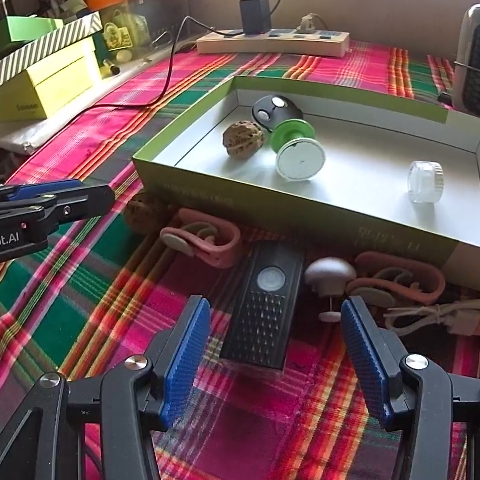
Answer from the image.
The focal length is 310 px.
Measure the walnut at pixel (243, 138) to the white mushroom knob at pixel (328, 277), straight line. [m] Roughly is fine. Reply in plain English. Measured in 3D, the distance from the walnut at pixel (243, 138) to the white mushroom knob at pixel (328, 277) is 0.12 m.
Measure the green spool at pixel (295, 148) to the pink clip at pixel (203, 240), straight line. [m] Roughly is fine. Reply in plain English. Measured in 3D, the distance from the green spool at pixel (295, 148) to the pink clip at pixel (203, 240) is 0.08 m.
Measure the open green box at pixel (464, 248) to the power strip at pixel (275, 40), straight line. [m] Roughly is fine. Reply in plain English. Measured in 3D, the distance from the open green box at pixel (464, 248) to the power strip at pixel (275, 40) is 0.42 m.
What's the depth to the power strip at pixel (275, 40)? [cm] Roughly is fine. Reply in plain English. The range from the camera to the power strip at pixel (275, 40) is 41 cm.
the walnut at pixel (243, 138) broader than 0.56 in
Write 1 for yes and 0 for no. 1
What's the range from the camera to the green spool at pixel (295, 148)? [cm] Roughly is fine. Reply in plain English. The green spool at pixel (295, 148) appears at a camera distance of 19 cm.
